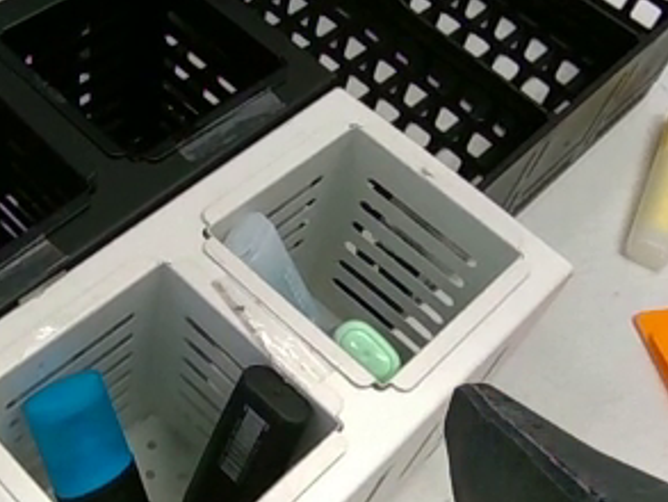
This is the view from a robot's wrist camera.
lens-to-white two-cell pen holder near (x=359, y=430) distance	25 cm.
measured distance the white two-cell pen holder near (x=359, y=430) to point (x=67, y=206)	11 cm.
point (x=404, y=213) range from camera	33 cm.
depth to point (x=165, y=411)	34 cm.
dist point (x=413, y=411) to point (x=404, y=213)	9 cm.
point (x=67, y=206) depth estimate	28 cm.
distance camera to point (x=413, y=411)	26 cm.
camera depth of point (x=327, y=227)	36 cm.
